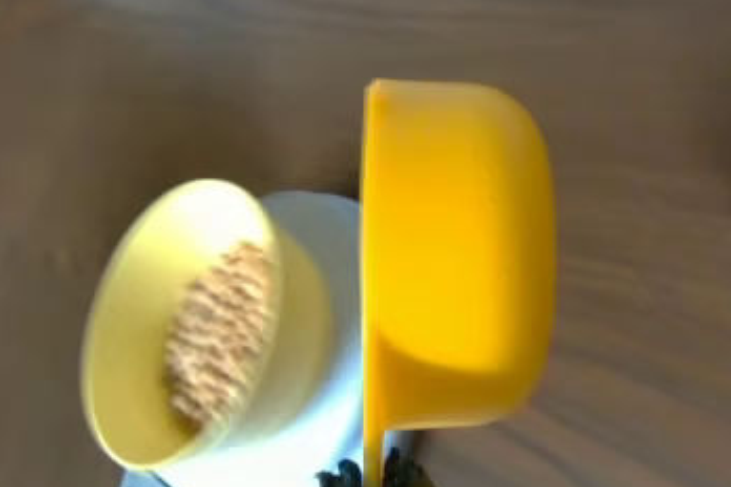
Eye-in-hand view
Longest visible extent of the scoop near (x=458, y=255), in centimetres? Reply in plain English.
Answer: Maybe 5.6 cm.
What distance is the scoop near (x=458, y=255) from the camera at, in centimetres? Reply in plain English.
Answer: About 10.0 cm.
